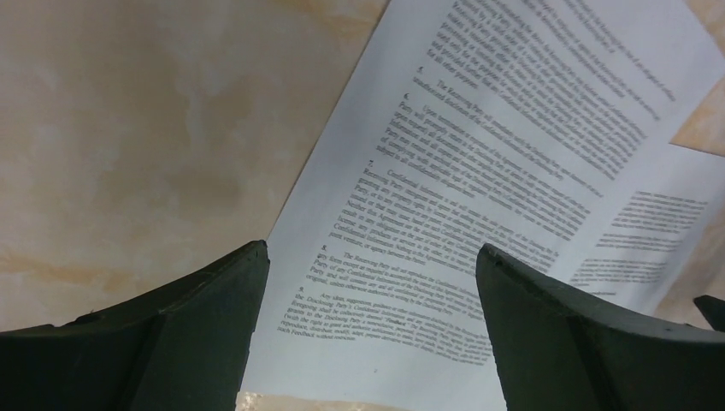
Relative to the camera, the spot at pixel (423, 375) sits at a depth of 0.26 metres.
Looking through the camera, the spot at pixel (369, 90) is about 0.17 metres away.
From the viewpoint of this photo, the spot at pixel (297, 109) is 0.16 metres away.
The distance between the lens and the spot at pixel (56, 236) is 0.15 metres.
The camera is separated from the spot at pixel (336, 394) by 0.24 metres.
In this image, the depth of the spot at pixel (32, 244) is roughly 0.15 metres.
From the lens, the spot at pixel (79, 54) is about 0.13 metres away.
